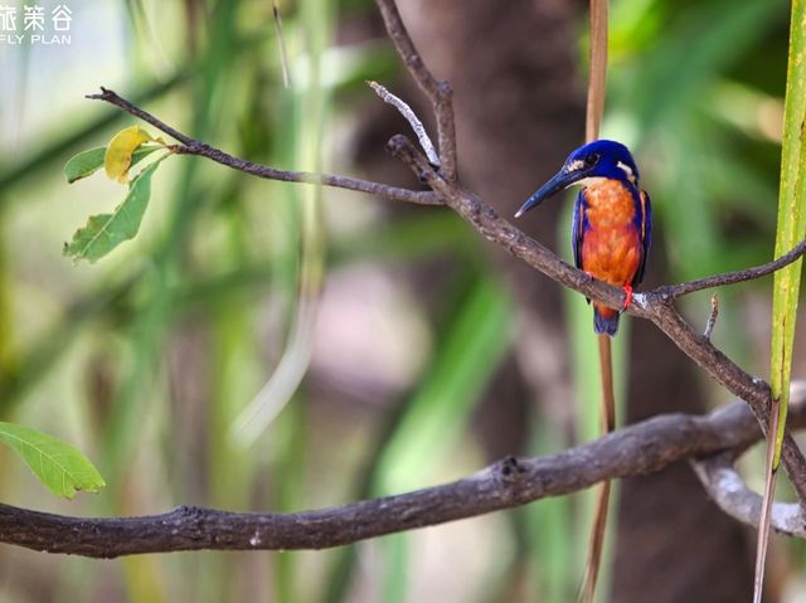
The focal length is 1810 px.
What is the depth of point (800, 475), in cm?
116.4
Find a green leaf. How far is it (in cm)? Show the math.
Position in the image: (115, 222)
Edges: (76, 259), (164, 156)
Span in the image = sqrt((164 - 76)^2 + (259 - 156)^2) = 135 px
Actual span ≈ 8.0 cm
Distance = focal length * actual span / span in the image = 1810 * 8.0 / 135 = 107.3 cm
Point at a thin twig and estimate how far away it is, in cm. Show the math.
Position in the image: (258, 168)
Edges: (87, 97), (440, 203)
Span in the image = sqrt((440 - 87)^2 + (203 - 97)^2) = 369 px
Actual span ≈ 21.4 cm
Distance = focal length * actual span / span in the image = 1810 * 21.4 / 369 = 105.0 cm
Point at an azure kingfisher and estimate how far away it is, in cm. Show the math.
Position in the image: (606, 220)
Edges: (591, 142), (613, 334)
Span in the image = sqrt((613 - 591)^2 + (334 - 142)^2) = 193 px
Actual span ≈ 13.1 cm
Distance = focal length * actual span / span in the image = 1810 * 13.1 / 193 = 122.9 cm
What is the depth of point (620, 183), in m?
1.224
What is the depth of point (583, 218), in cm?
124.6
